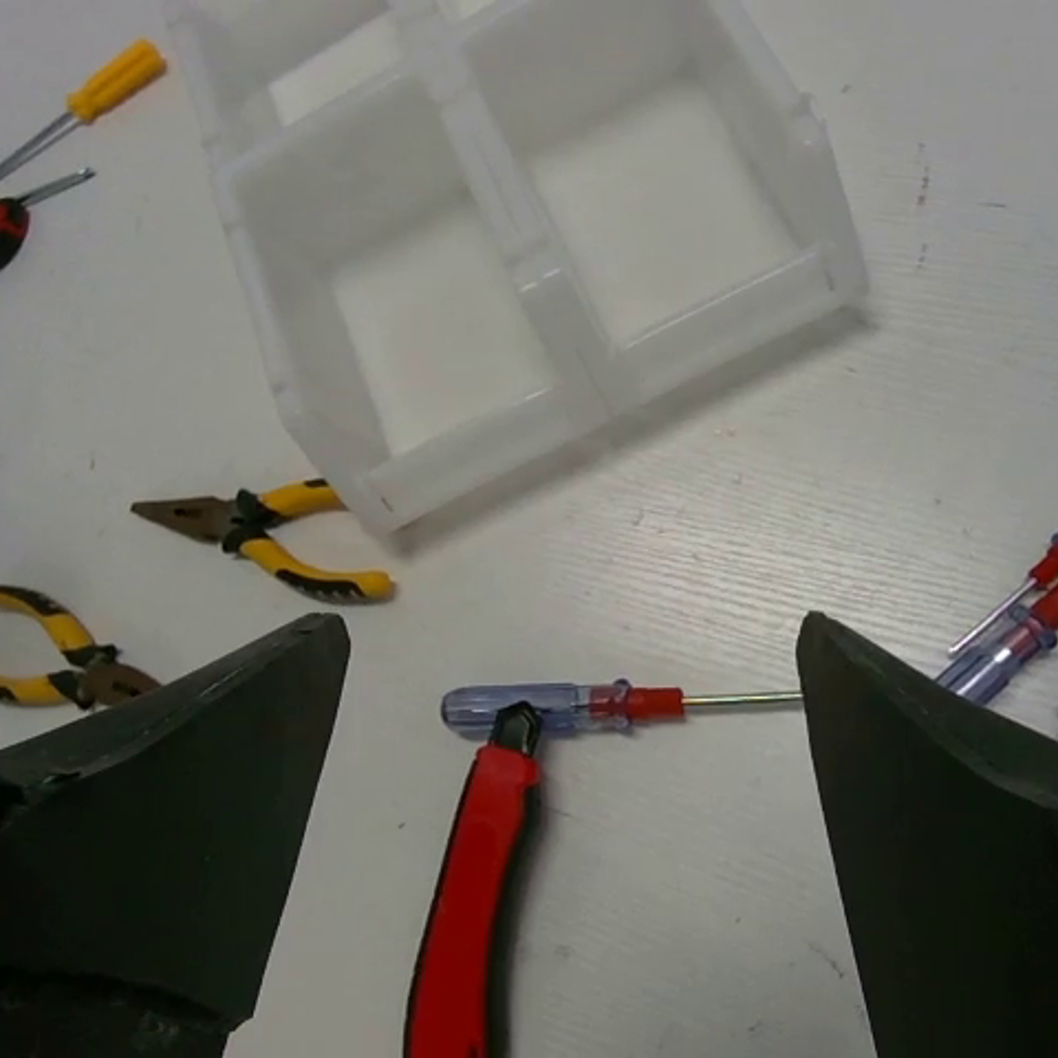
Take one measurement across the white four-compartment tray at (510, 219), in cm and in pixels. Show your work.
Physical size ≈ 24.8 cm
Edge pixels: (241, 277), (812, 111)
Size in the image = √((812 − 241)² + (277 − 111)²) = 595 px
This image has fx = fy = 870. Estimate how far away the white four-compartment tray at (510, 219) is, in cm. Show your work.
Depth = focal length × physical size ÷ size in the image = 870 × 24.8 ÷ 595 = 36.3 cm
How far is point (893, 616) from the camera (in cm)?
34.2
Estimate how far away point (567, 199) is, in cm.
43.6
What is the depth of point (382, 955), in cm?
36.0
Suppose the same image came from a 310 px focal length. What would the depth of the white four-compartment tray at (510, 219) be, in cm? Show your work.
Depth = focal length × physical size ÷ size in the image = 310 × 24.8 ÷ 595 = 12.9 cm
